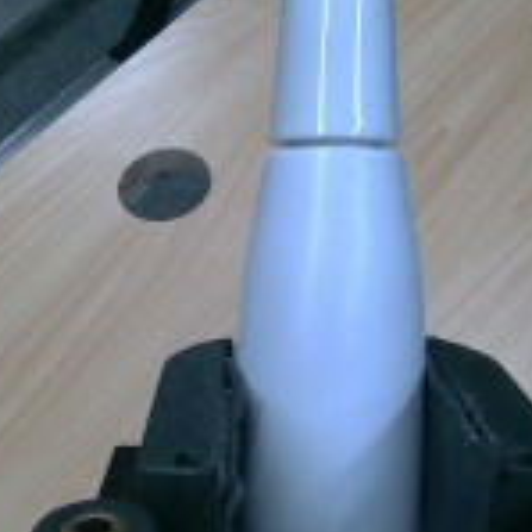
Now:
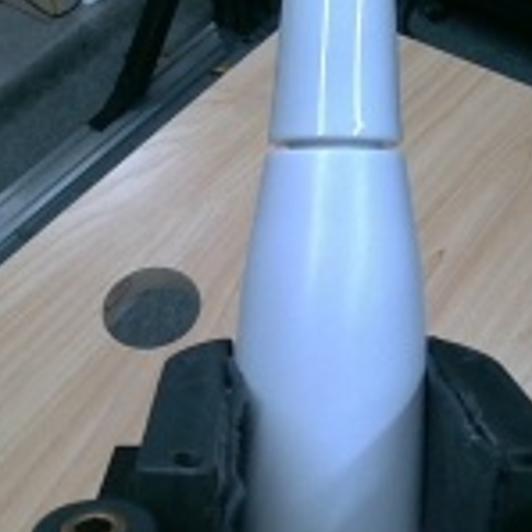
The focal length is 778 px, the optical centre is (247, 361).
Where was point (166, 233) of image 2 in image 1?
[178, 117]
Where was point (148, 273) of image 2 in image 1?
[161, 155]
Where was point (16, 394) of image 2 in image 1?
[37, 264]
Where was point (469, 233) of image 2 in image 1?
[471, 113]
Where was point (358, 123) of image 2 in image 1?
moved
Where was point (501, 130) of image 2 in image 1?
[507, 15]
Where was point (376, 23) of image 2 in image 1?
moved
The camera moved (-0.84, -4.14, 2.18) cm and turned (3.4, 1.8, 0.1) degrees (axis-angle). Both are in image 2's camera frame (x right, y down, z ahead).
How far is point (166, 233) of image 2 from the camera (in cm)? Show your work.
In image 1: (178, 117)
Lens distortion: small
With the camera's turn undone = (178, 117) rotated by (-3.4, -1.8, -0.1) degrees = (154, 166)
Disparity in y = 166 - 233 = -67 px
Pixels from centre = 166 - 361 = -195 px
Depth = (focal length * move down - pixels from centre * move ahead) / disparity = (778 * (-4.14) - (-195) * 2.18) / (-67) = (-3220.92 - (-425.1)) / (-67) = -2795.82 / (-67) = 41.7 cm
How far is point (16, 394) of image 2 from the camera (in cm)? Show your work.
In image 1: (37, 264)
Lens distortion: small
With the camera's turn undone = (37, 264) rotated by (-3.4, -1.8, -0.1) degrees = (12, 310)
Disparity in y = 310 - 394 = -84 px
Pixels from centre = 310 - 361 = -51 px
Depth = (focal length * move down - pixels from centre * move ahead) / disparity = (778 * (-4.14) - (-51) * 2.18) / (-84) = (-3220.92 - (-111.18)) / (-84) = -3109.74 / (-84) = 37.0 cm
